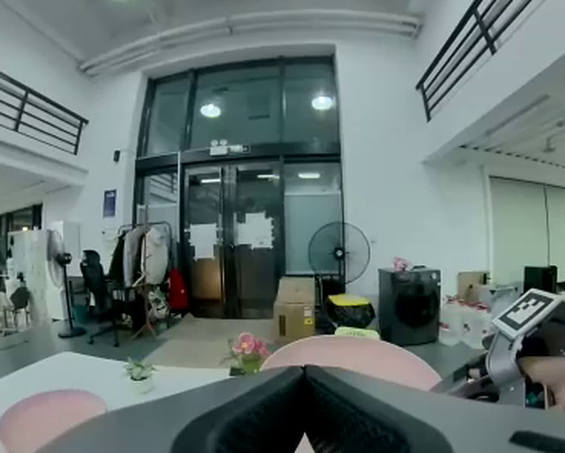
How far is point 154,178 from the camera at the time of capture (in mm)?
4602

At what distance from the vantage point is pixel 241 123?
445.5cm

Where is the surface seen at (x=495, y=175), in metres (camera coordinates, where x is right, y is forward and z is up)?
(4.091, 3.508, 1.120)

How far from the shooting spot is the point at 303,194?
13.593 feet

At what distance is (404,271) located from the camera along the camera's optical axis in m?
2.685

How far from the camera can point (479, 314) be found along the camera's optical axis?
2337 millimetres

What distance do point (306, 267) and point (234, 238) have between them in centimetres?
139.2

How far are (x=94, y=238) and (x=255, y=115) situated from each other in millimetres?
4075

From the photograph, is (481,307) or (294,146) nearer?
(481,307)

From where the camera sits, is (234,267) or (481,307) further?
(234,267)

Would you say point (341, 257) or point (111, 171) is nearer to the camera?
point (341, 257)

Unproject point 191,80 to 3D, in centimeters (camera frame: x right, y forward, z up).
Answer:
(-202.2, 466.8, 321.9)

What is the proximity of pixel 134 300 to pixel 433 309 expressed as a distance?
448.9cm

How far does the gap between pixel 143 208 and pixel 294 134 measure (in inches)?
131.69

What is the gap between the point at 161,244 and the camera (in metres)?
3.893

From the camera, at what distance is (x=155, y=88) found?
4.878 m

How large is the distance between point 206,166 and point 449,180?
447.1cm

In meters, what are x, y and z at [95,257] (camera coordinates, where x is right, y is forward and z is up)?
(-2.534, 2.733, -0.351)

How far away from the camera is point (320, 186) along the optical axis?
4.124 m

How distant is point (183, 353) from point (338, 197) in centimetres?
342.0

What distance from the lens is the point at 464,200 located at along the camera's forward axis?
138.23 inches
